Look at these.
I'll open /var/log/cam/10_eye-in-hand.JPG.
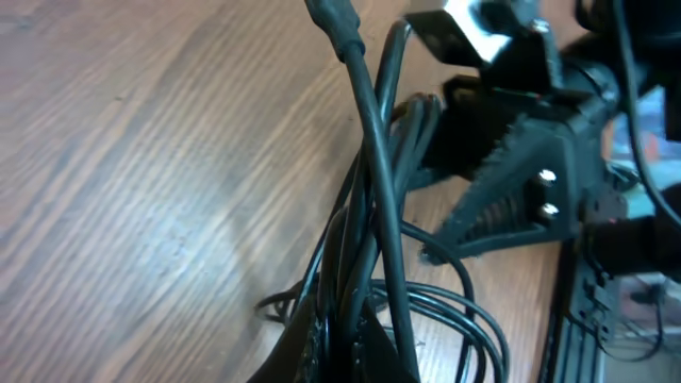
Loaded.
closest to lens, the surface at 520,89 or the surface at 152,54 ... the surface at 520,89
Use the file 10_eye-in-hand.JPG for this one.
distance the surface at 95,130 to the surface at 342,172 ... 0.215 metres
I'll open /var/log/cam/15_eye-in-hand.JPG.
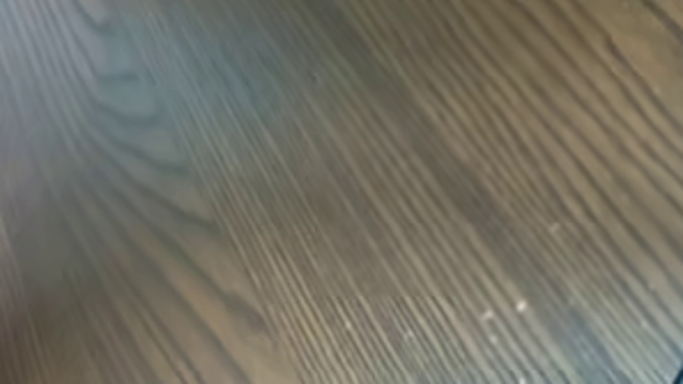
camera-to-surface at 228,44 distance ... 0.304 metres
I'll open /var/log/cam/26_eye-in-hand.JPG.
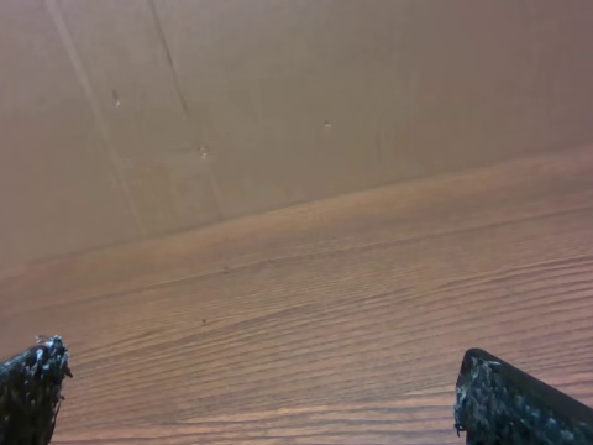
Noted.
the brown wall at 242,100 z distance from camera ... 0.575 metres
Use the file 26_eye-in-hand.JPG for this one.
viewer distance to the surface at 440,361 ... 0.315 metres
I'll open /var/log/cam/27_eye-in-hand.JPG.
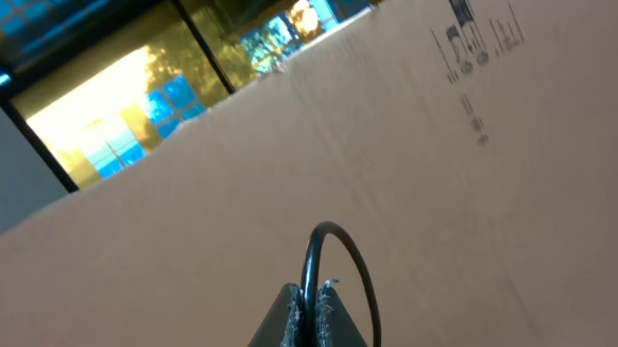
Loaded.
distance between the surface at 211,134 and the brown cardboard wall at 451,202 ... 0.368 metres
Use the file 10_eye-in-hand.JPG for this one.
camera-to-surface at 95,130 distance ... 0.277 metres
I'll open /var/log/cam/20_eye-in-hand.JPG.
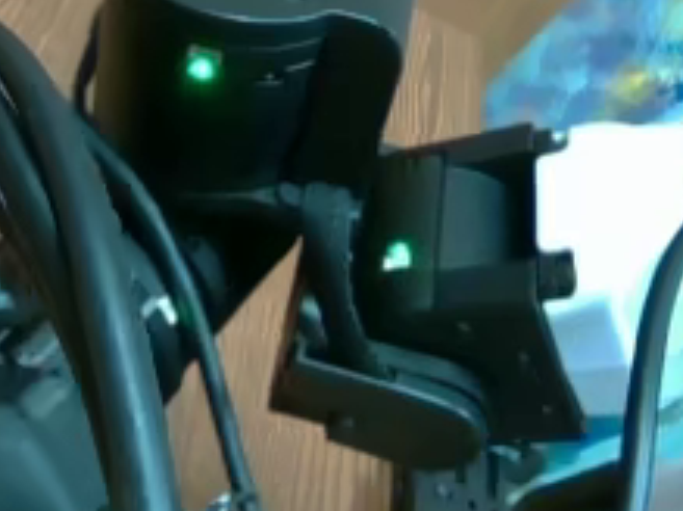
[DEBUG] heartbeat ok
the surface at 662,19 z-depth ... 0.856 metres
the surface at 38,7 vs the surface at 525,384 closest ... the surface at 525,384
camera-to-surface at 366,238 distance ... 0.272 metres
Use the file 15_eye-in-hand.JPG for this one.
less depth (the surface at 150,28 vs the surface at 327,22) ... the surface at 327,22
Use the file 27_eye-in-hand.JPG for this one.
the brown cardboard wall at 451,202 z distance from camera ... 0.516 metres
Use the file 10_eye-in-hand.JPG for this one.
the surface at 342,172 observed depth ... 0.349 metres
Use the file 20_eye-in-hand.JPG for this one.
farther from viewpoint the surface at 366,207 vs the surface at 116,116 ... the surface at 366,207
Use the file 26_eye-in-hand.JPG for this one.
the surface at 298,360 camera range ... 0.347 metres
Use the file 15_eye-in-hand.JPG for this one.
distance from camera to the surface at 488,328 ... 0.202 metres
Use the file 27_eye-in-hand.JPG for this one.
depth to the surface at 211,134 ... 0.498 metres
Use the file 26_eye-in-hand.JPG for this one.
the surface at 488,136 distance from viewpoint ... 0.595 metres
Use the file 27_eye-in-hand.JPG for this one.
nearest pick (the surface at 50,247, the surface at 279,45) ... the surface at 50,247
